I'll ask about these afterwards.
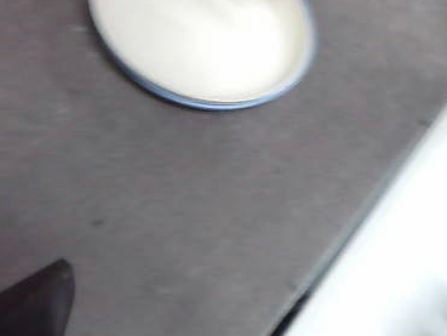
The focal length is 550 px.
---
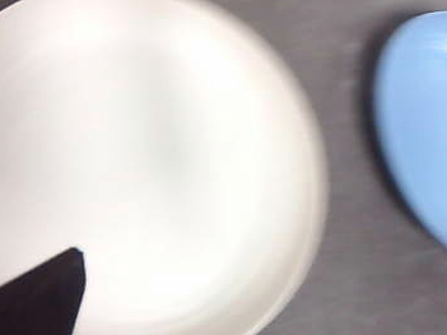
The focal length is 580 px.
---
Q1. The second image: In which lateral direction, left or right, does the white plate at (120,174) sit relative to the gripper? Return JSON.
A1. {"result": "left"}

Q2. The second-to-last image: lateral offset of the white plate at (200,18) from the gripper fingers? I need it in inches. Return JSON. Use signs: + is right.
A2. {"right_in": -3.1}

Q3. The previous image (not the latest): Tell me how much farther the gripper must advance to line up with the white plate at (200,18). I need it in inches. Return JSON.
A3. {"result_in": 17.3}

